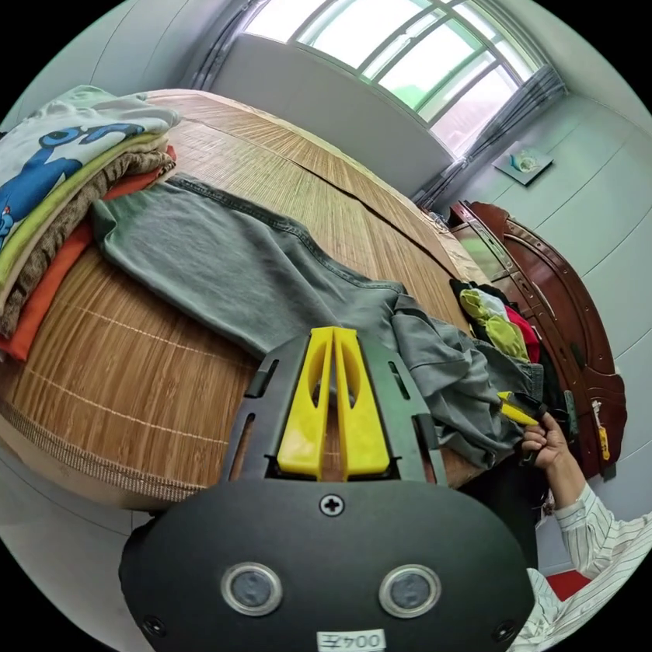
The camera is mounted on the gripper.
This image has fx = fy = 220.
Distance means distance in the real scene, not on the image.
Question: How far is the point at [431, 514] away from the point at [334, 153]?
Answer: Close to 1.594 m.

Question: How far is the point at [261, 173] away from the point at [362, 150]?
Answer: Close to 2.051 m.

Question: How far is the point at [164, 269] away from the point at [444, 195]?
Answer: Close to 2.831 m.

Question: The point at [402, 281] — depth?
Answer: 0.557 m, roughly.

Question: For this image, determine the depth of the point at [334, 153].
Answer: About 1.152 m from the camera.

